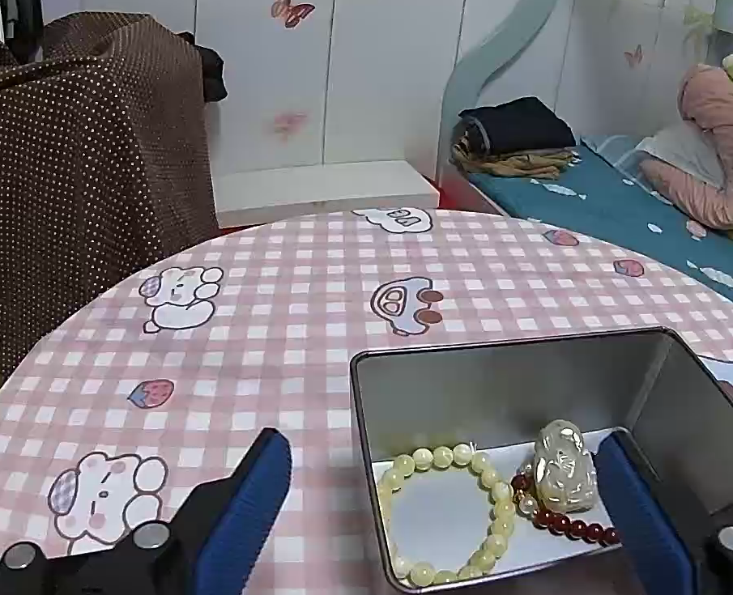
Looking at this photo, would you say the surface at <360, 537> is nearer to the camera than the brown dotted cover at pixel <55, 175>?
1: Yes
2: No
1
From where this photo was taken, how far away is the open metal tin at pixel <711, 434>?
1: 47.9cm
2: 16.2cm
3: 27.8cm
2
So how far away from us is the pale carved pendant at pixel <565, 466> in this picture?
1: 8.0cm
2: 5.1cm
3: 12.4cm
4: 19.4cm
4
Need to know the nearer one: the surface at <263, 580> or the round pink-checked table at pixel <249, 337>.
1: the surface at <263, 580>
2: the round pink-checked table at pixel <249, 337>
1
